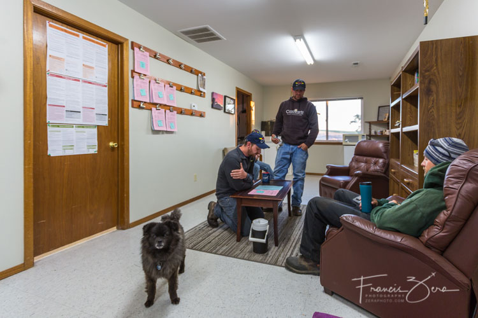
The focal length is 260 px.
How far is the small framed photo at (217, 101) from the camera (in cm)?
462.3
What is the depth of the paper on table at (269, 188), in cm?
257.2
